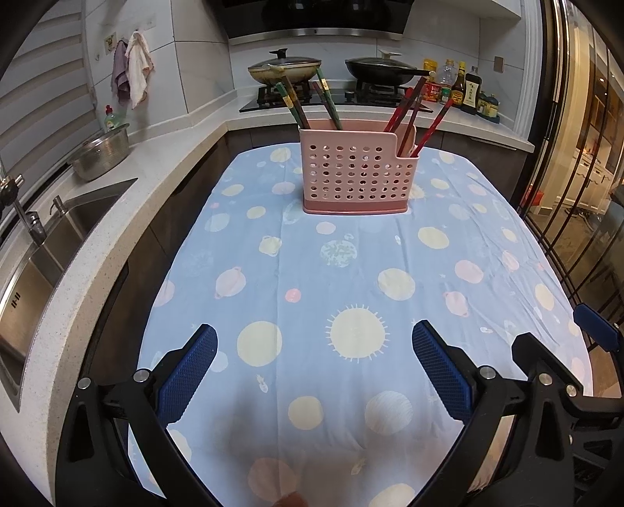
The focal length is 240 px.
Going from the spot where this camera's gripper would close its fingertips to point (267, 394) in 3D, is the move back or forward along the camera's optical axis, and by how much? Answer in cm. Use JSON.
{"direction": "forward", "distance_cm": 7.6}

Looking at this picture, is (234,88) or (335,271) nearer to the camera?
(335,271)

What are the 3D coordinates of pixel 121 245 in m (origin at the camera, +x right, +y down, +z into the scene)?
(-0.310, -0.012, 0.298)

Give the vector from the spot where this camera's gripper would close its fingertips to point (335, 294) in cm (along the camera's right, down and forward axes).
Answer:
(2.8, 1.6, 15.7)

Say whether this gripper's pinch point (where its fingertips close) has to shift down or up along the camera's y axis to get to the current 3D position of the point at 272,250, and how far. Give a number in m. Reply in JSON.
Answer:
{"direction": "up", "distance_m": 0.038}

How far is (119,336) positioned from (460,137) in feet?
3.755

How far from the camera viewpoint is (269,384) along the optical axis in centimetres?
21.4

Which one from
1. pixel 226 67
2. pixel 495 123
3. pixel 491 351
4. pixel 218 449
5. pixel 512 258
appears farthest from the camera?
pixel 226 67

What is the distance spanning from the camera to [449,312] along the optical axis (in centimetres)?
25.9

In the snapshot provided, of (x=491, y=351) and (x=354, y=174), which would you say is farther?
(x=354, y=174)

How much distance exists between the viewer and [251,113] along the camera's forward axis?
0.738 m

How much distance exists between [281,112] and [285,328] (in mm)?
718

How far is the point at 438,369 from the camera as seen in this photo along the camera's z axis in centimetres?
8.0

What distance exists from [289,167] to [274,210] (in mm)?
164

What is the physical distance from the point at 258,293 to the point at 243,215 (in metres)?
0.167

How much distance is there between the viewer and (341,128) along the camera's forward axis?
0.336 metres

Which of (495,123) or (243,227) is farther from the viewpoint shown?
(495,123)

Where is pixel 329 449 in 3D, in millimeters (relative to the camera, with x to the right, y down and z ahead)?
(16, 181, 166)

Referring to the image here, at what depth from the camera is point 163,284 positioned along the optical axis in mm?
305

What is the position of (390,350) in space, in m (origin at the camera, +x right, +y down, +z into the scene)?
(0.084, 0.105, 0.234)

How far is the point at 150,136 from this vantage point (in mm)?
700

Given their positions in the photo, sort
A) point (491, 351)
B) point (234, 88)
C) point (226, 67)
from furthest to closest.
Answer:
point (234, 88) → point (226, 67) → point (491, 351)

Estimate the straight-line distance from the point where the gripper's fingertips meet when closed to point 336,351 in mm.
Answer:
131

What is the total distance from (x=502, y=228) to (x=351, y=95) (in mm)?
721

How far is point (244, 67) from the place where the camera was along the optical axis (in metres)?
0.985

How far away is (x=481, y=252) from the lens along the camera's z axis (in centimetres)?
32.4

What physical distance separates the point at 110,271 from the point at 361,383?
37.9 cm
